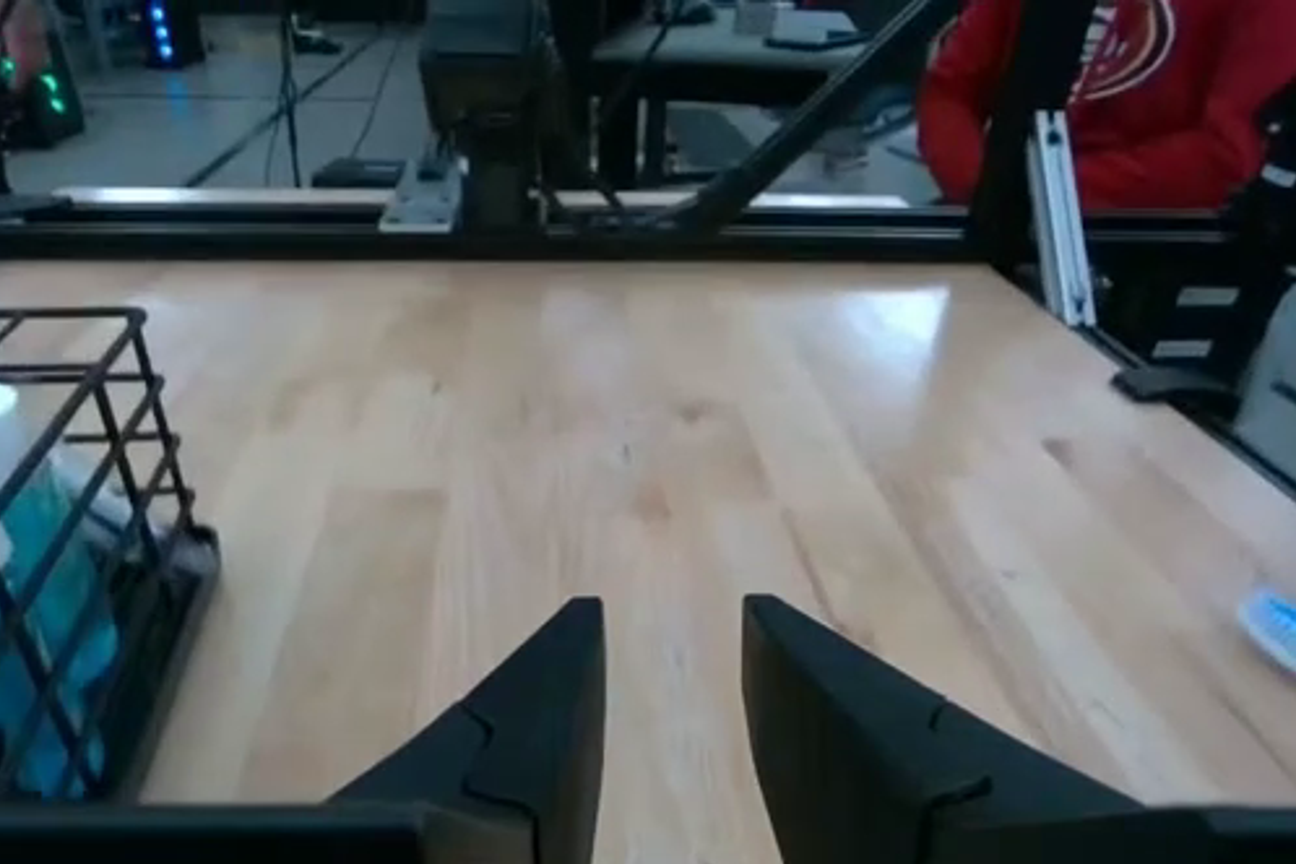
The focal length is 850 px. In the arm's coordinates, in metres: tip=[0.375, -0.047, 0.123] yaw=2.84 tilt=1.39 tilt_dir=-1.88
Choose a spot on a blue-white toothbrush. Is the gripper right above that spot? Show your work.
Blue-white toothbrush: at (1286, 628)
Where the gripper would land: below the picture
Offset right in the picture ≈ 0.224 m
Offset up in the picture ≈ 0.131 m
Picture right, in the arm's axes = (cos(yaw), sin(yaw)) = (cos(2.84), sin(2.84)) = (-0.955, 0.297)
Picture up, in the arm's axes = (-sin(yaw), cos(yaw)) = (-0.297, -0.955)
Move = offset right · picture right + offset up · picture up = 0.224 · (-0.955, 0.297) + 0.131 · (-0.297, -0.955) = (-0.253, -0.059) m
New position = tip + move = (0.375, -0.047) + (-0.253, -0.059) = (0.122, -0.106) m
Length of the move = √((-0.253)² + (-0.059)²) = 0.260 m
Lined up (within 0.02 m)? 0.260 ≥ 0.02, so no
